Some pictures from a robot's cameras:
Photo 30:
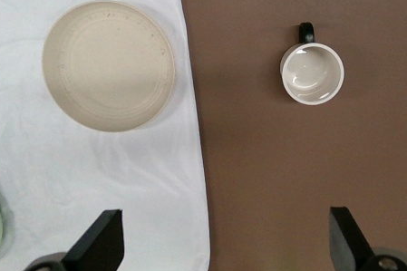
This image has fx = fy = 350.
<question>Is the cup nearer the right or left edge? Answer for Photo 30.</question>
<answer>Right</answer>
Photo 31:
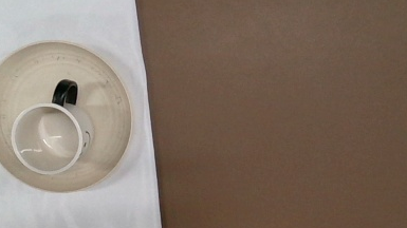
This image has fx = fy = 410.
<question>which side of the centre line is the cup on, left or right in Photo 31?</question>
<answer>Left</answer>
